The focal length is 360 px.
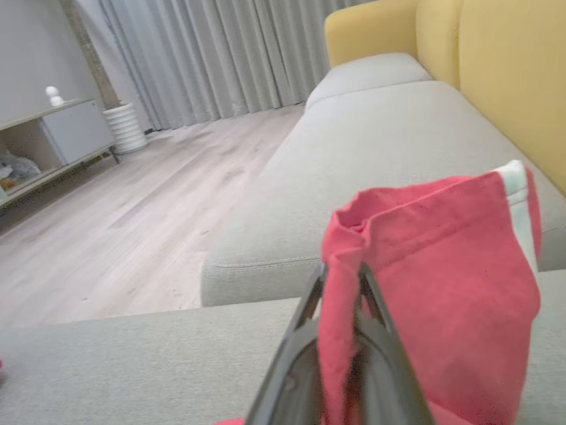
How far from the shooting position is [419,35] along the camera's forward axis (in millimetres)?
2088

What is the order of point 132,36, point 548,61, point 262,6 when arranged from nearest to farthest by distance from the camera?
point 548,61
point 262,6
point 132,36

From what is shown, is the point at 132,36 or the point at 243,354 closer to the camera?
the point at 243,354

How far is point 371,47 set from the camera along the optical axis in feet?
7.92

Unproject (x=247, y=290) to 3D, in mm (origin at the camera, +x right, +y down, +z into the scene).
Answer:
(-49, 108, 507)

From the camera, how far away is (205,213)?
1.63m

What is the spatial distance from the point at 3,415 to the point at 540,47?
836mm

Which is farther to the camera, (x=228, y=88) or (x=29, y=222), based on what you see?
(x=228, y=88)

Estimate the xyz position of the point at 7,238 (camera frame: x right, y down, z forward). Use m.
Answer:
(-1.407, 0.142, 2.038)

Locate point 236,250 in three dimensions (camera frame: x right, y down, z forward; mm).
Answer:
(-66, 56, 538)

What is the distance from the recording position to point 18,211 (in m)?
2.45

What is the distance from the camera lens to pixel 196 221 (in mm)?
1579

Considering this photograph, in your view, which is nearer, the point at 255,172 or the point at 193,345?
the point at 193,345

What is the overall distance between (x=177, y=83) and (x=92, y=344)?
3644mm

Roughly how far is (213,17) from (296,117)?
1215 mm

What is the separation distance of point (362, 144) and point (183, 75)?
10.813 ft

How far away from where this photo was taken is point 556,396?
0.18m

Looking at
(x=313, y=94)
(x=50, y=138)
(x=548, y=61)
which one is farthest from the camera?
(x=50, y=138)

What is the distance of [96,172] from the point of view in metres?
2.87

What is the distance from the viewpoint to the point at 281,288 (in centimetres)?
49.1

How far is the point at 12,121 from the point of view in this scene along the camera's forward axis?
226.9 centimetres

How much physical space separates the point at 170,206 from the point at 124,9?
2557mm

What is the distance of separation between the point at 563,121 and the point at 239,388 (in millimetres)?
573
